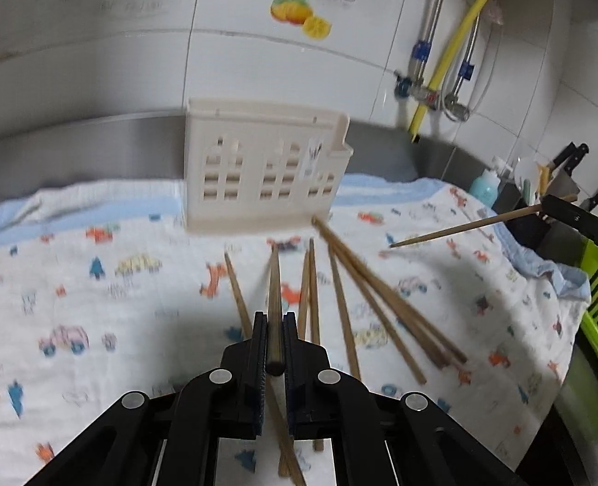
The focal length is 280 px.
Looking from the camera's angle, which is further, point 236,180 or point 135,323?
point 236,180

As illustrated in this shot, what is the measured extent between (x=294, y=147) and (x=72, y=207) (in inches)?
11.08

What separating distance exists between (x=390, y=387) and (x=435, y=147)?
22.29 inches

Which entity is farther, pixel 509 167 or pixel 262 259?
pixel 509 167

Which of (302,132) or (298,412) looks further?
(302,132)

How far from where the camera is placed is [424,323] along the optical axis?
0.286 m

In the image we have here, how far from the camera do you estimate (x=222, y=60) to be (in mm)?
308

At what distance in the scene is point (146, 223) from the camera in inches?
11.85

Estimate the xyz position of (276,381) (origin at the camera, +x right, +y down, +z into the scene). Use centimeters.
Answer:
(-1.6, 10.9, 20.4)

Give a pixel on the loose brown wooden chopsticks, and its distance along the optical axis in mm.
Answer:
[370, 292], 299 mm

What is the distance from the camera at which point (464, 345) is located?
276 mm

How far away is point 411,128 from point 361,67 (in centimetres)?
19.1

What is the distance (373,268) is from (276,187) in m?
0.152

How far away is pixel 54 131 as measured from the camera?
0.737 ft

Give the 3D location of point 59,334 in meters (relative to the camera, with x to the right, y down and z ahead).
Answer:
(-0.203, 0.078, 0.168)

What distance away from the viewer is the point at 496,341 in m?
0.291

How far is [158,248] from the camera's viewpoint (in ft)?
0.912

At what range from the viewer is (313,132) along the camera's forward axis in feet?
0.903
